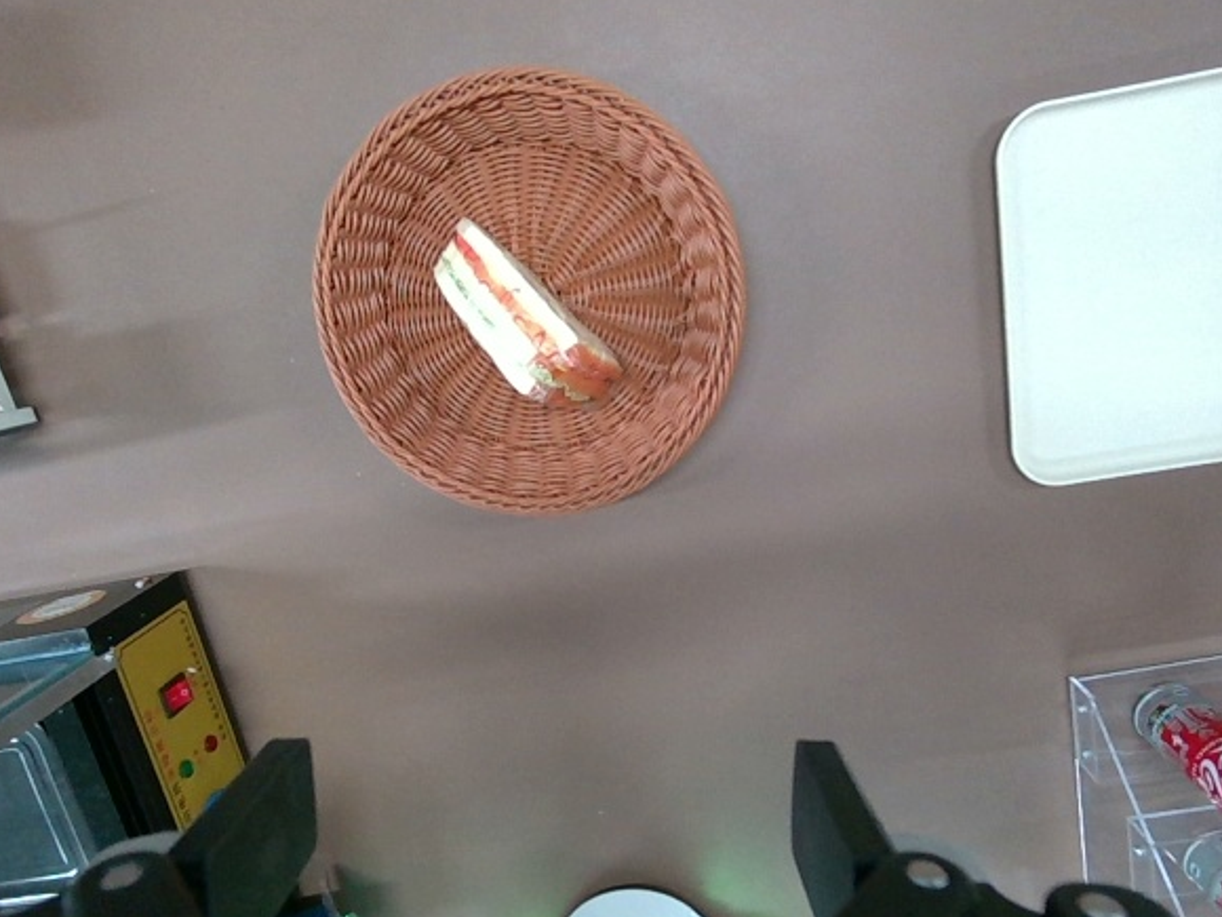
How far should the tray seen at (x=1147, y=190) move left/right, up/down and forward/back, in the camera's frame, to reach where the basket seen at (x=557, y=163) is? Answer: Left: 40.3 cm, up: 2.5 cm and forward: 1.9 cm.
Would the basket seen at (x=557, y=163) be narrow enough for fingers opened to 20 cm? Answer: No.
